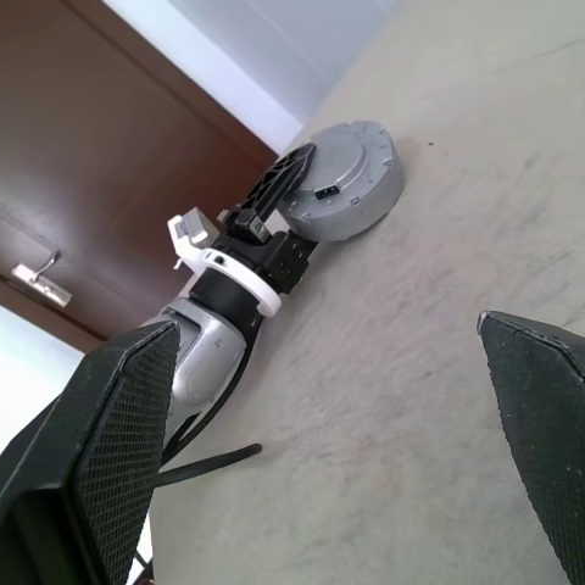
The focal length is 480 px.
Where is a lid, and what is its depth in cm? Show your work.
Location: (345, 179)
Endpoints: (318, 241), (375, 123)
Span in pixels = √((375 − 318)² + (241 − 123)²) = 131 px
True span ≈ 9.7 cm
Distance from the camera = focal length × true span ÷ span in pixels = 480 × 9.7 ÷ 131 = 35.5 cm
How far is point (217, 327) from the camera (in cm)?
31.8
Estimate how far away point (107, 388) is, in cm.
6.8
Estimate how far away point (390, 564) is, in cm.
18.0
